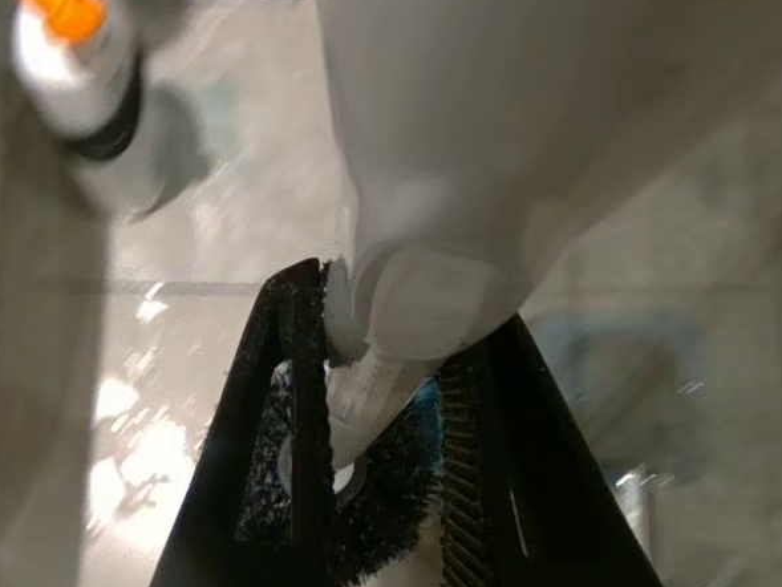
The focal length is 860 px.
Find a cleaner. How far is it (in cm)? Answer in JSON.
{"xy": [76, 47], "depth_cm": 42.8}
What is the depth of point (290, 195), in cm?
67.1
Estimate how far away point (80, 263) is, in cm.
65.5
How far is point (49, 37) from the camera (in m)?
0.407
